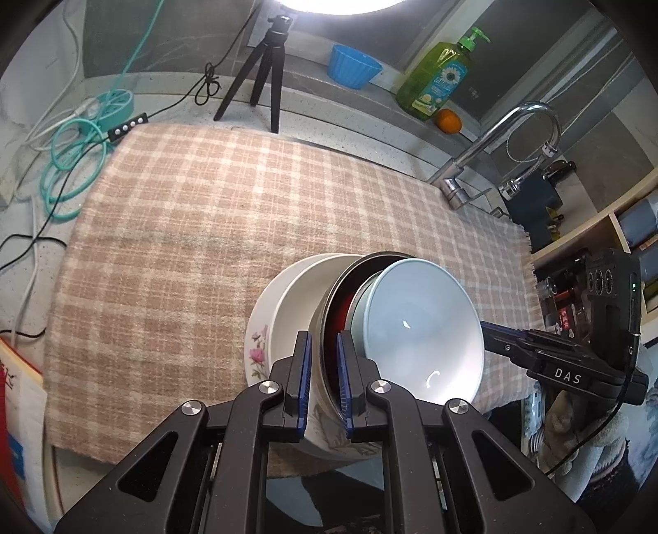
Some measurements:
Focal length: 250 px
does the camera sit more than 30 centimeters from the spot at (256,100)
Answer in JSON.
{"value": true}
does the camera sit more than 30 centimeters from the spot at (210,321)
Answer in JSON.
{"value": false}
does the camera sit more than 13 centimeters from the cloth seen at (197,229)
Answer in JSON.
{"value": true}
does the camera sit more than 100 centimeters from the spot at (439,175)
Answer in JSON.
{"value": false}
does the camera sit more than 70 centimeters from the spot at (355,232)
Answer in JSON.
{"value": false}
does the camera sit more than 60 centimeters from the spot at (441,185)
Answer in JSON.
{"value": false}
